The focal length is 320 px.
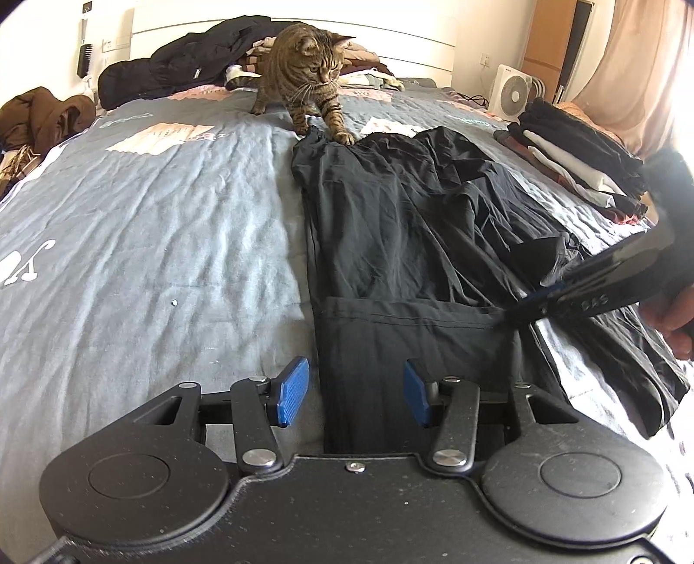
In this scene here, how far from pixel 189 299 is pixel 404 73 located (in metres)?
1.71

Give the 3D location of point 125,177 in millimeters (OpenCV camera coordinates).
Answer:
(-337, -160, 370)

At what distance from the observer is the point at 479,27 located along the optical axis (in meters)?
1.36

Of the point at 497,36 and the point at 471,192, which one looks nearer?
the point at 471,192

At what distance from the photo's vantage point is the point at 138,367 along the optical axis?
0.584 ft

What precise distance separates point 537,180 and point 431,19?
4.531ft

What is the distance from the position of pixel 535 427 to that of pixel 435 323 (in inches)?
7.24

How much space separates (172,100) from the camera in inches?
31.00

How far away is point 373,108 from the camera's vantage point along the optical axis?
850 mm

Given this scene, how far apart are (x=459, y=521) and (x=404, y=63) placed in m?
1.84

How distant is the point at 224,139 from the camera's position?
51.2 cm

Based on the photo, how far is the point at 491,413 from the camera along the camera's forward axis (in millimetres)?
90

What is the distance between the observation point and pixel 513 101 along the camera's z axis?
1.47m

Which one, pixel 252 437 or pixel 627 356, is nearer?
pixel 252 437

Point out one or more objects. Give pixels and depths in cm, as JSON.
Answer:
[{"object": "black crumpled garment", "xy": [390, 226], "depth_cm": 33.3}, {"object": "grey quilted bed", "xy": [143, 242], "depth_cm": 26.8}, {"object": "tabby cat", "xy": [310, 75], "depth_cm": 52.9}]

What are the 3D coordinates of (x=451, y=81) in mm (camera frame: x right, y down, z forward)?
(566, -1189, 1558)

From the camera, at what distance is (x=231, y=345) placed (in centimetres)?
20.9

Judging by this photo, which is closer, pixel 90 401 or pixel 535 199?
pixel 90 401
